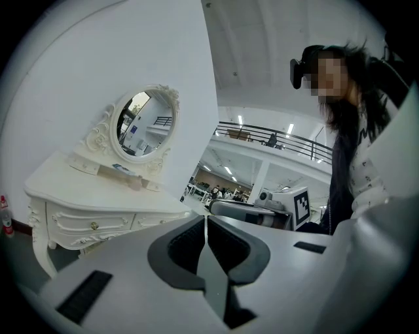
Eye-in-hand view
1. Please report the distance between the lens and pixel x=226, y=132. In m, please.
3.750m
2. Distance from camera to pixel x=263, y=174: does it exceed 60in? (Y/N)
Y
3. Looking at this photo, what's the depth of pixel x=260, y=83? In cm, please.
319.0cm
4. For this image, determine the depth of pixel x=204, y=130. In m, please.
1.305m
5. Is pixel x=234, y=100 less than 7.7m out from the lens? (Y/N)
Y
